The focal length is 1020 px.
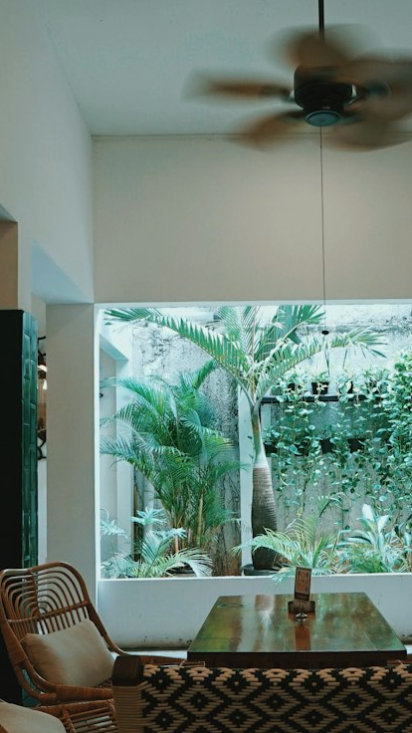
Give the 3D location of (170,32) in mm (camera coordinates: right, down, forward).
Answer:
(-195, -1918, 5950)

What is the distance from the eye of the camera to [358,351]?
26.0 feet

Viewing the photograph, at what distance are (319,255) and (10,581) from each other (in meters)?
3.82

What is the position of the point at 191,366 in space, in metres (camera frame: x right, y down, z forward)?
(-0.11, 0.01, 8.11)

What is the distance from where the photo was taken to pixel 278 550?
298 inches

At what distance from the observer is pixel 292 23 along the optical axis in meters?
5.86

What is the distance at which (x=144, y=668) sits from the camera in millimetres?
1949

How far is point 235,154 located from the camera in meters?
7.33

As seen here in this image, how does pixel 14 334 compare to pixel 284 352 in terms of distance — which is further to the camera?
pixel 284 352

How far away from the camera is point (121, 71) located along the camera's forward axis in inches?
253

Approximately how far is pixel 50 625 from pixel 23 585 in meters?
0.22

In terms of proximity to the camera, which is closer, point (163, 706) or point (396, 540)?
point (163, 706)

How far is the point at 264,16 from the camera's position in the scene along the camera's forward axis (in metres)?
5.76

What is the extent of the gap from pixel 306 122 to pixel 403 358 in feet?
13.7

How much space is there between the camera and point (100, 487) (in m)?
7.81

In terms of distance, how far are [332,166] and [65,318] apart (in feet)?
7.20

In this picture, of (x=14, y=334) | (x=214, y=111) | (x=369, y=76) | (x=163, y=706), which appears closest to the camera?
(x=163, y=706)

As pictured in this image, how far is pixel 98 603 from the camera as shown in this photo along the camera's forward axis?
720cm

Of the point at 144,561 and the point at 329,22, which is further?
the point at 144,561

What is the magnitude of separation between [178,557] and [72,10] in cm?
393

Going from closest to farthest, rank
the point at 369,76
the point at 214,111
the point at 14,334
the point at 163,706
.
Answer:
1. the point at 163,706
2. the point at 369,76
3. the point at 14,334
4. the point at 214,111

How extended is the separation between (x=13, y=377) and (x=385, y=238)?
3207 millimetres

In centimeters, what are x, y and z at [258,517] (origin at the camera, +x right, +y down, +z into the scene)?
(41, 116, 781)
